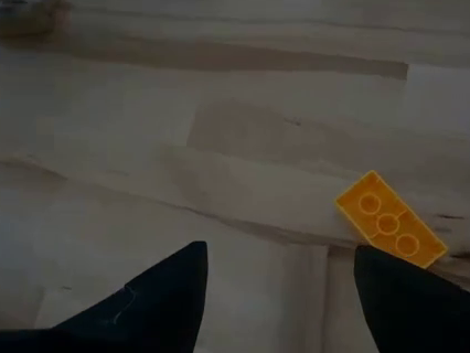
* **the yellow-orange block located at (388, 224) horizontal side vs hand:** right
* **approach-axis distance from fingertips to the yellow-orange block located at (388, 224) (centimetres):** 10.1
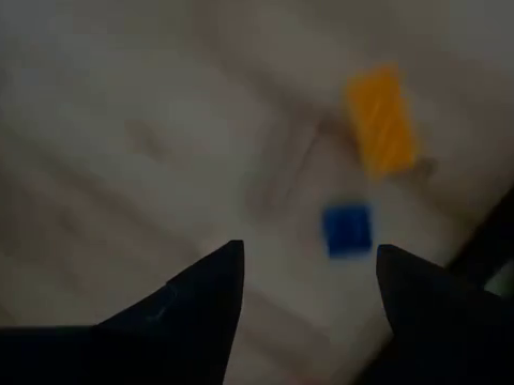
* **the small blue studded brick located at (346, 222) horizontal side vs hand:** right
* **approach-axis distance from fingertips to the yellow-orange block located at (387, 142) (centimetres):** 13.0
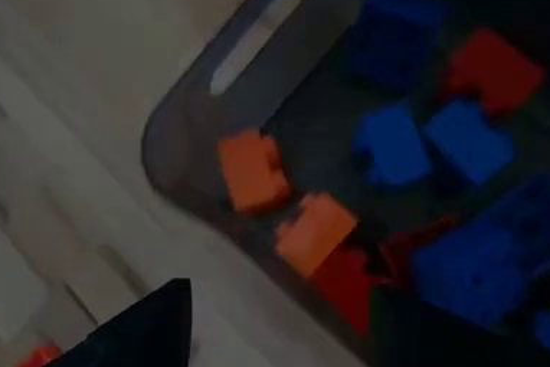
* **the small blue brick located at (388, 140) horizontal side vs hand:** right
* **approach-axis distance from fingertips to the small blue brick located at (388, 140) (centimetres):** 9.1
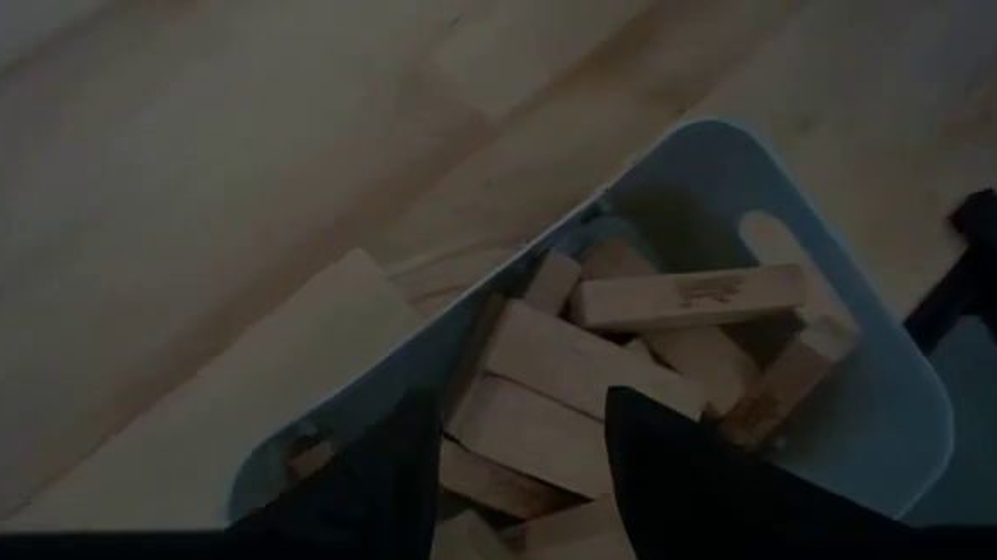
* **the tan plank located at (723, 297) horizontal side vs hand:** right
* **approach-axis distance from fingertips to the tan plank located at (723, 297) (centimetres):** 7.9
